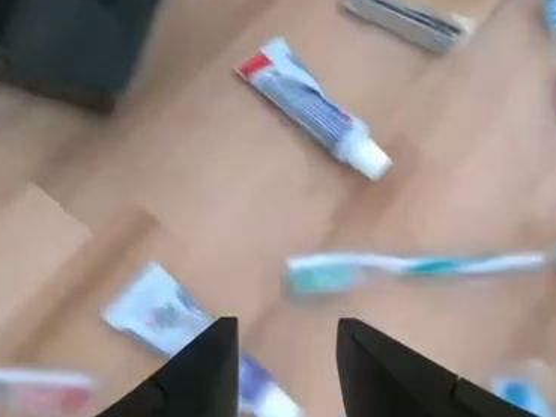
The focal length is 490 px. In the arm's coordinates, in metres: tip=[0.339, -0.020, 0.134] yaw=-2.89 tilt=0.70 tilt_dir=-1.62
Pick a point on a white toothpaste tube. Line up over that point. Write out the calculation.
White toothpaste tube: at (274, 71)
Spot straight below the gripper: (200, 383)
Offset right in the image: about 0.036 m
Offset up in the image: about 0.173 m
Image right, in the arm's axes = (cos(yaw), sin(yaw)) = (cos(-2.89), sin(-2.89)) = (-0.969, -0.249)
Image up, in the arm's axes = (-sin(yaw), cos(yaw)) = (0.249, -0.969)
Move = offset right * image right + offset up * image up = 0.036 * (-0.969, -0.249) + 0.173 * (0.249, -0.969) = (0.008, -0.177) m
New position = tip + move = (0.339, -0.020) + (0.008, -0.177) = (0.347, -0.197) m
Length of the move = sqrt(0.008^2 + (-0.177)^2) = 0.177 m
Lined up before the move (within 0.02 m)? 0.177 >= 0.02, so no
